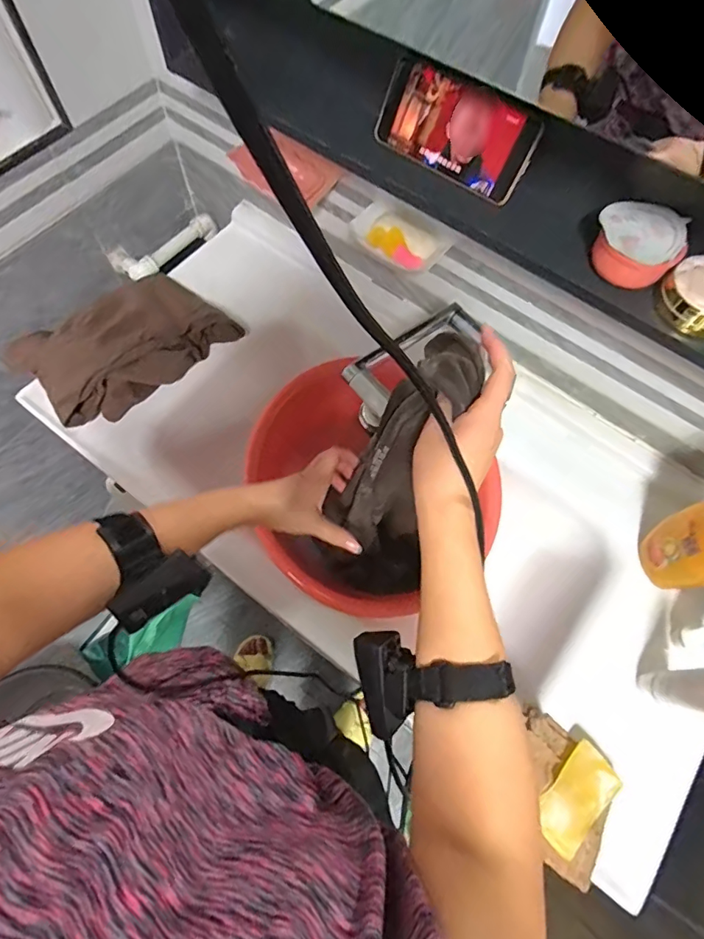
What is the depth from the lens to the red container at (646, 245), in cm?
44.8
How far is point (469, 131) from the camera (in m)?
0.489
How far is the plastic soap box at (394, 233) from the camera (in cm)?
64.4
